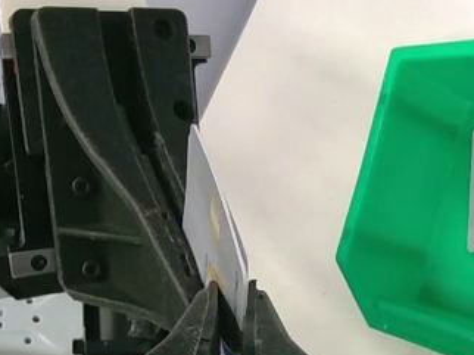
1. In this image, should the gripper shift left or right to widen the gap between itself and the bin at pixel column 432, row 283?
left
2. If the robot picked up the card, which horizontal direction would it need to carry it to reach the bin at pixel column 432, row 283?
right
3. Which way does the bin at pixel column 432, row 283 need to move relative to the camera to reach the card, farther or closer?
closer
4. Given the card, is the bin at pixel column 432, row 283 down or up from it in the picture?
down
